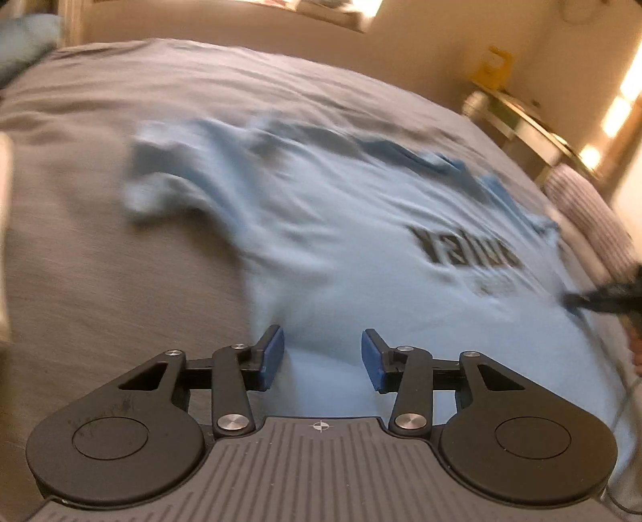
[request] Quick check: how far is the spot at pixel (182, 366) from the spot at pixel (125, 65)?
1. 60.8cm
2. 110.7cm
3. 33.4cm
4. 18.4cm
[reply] 1.
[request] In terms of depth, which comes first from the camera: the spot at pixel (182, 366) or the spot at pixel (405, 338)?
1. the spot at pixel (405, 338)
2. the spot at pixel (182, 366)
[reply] 2.
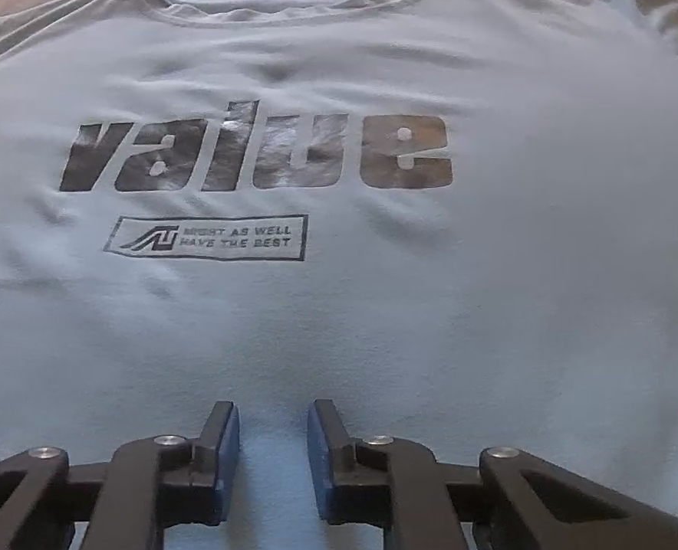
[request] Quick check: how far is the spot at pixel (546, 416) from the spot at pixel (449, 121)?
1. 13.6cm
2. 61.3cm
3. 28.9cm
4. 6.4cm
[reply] 1.
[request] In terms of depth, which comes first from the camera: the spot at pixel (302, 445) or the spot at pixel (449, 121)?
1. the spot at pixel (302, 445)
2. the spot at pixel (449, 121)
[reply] 1.
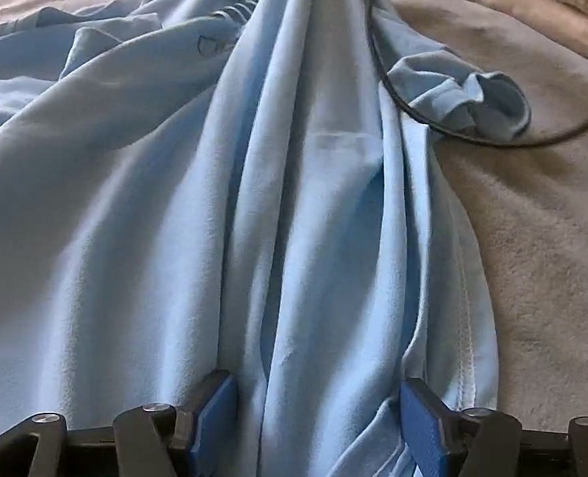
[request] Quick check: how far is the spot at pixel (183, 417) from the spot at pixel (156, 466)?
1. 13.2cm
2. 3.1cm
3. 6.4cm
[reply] 2.
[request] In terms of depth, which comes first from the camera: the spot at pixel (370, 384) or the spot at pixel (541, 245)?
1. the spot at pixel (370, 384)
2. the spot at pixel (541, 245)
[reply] 1.
